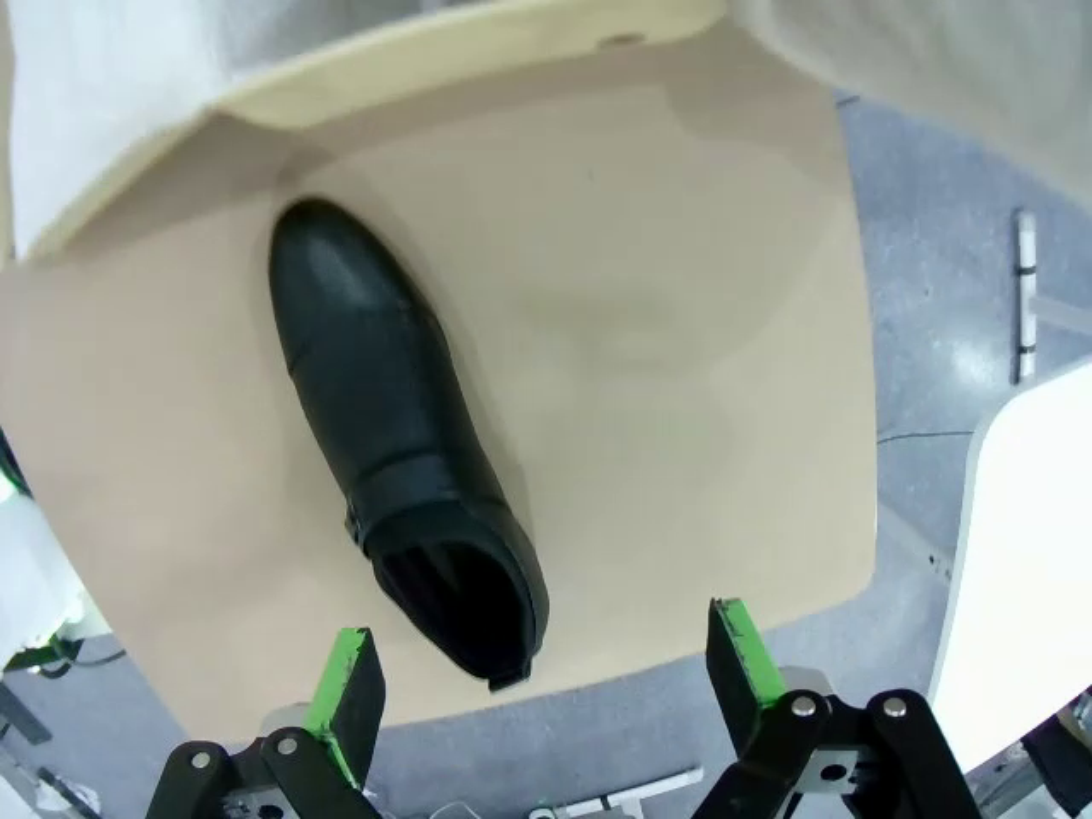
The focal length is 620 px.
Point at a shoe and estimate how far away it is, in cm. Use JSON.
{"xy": [403, 451], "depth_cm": 27.3}
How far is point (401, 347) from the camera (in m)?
0.284
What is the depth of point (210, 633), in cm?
40.1
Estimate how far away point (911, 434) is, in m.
1.392
